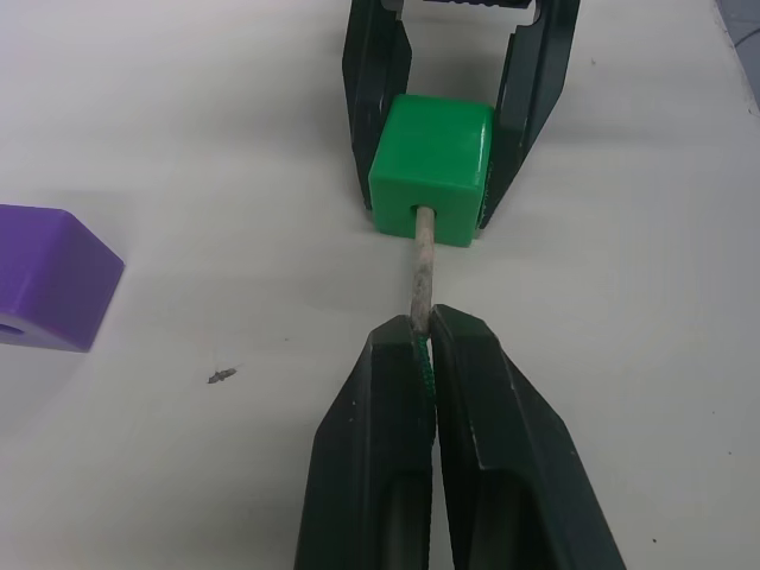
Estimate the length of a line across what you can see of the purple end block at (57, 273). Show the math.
Real size ~ 3.7 cm
Opposite edges: (52, 346), (63, 210)
Size in the image = sqrt((63 - 52)**2 + (346 - 210)**2) = 136 px
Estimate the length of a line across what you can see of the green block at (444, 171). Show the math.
Real size ~ 3.0 cm
Opposite edges: (373, 162), (485, 177)
Size in the image = sqrt((485 - 373)**2 + (177 - 162)**2) = 113 px
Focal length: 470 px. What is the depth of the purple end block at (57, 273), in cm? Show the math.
Distance = focal length * real size / size in the image = 470 * 3.7 / 136 = 12.8 cm
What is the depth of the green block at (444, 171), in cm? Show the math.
Distance = focal length * real size / size in the image = 470 * 3.0 / 113 = 12.5 cm
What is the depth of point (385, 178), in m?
0.12
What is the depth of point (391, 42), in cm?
13.4
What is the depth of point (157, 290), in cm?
14.3
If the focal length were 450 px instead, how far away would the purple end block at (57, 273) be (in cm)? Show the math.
Distance = focal length * real size / size in the image = 450 * 3.7 / 136 = 12.2 cm
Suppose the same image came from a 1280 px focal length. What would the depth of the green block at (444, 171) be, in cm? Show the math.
Distance = focal length * real size / size in the image = 1280 * 3.0 / 113 = 34.0 cm
